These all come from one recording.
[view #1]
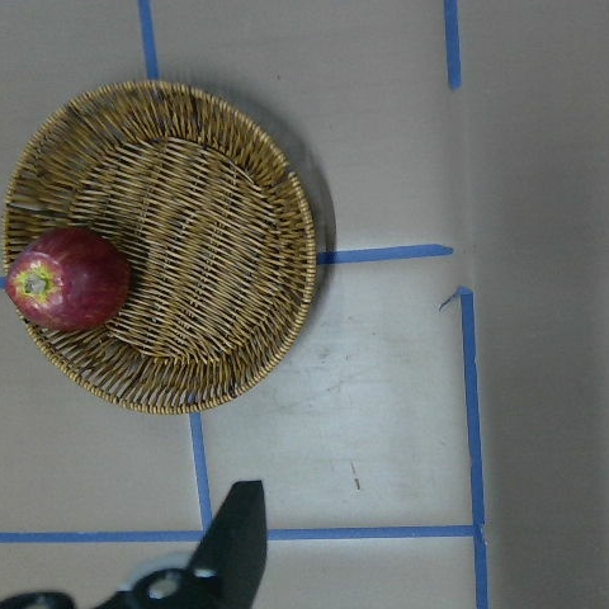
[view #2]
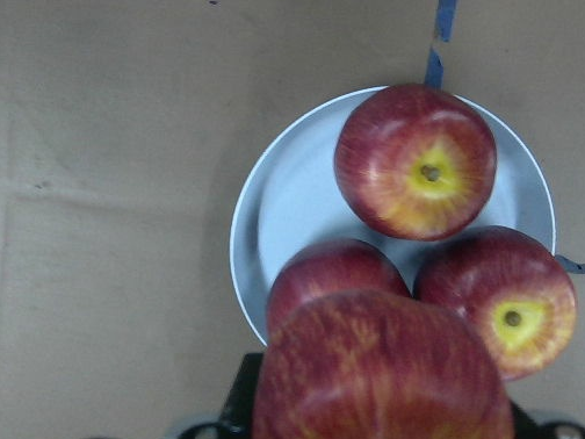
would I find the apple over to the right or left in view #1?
Left
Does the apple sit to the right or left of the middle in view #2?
Right
